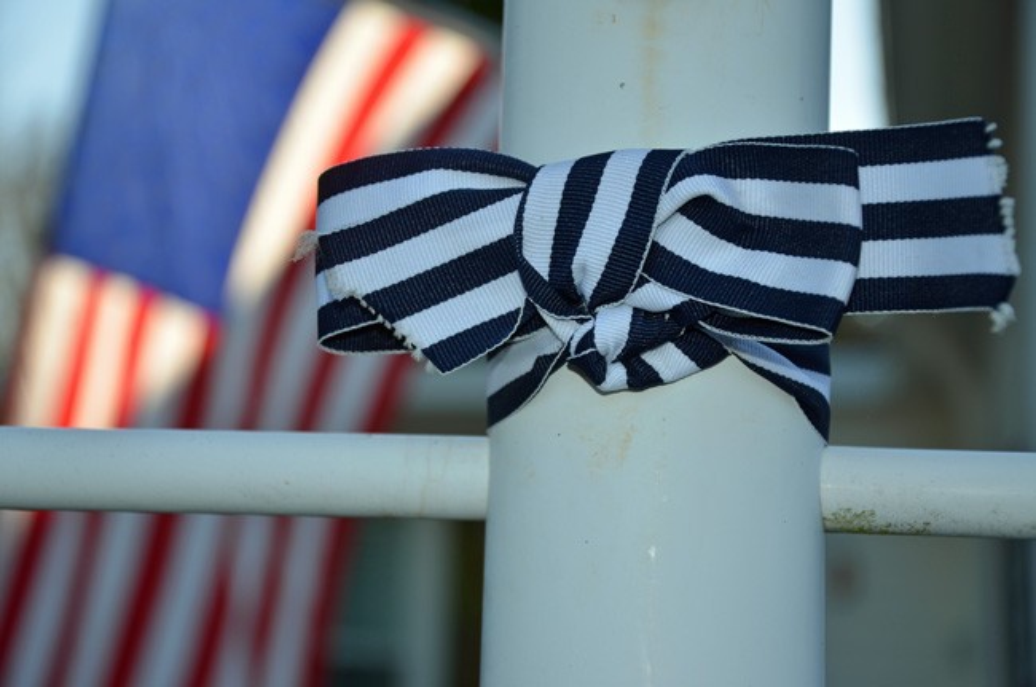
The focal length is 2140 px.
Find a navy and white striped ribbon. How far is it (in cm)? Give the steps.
Position in the image: (662, 254)
Edges: (317, 278), (1011, 230)
Size in pixels = sqrt((1011 - 317)^2 + (278 - 230)^2) = 696 px
True size: about 18.0 cm
Distance from the camera = focal length * true size / size in pixels = 2140 * 18.0 / 696 = 55.3 cm
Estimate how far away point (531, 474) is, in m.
0.57
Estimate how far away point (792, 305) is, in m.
0.55
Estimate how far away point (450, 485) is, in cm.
59.4
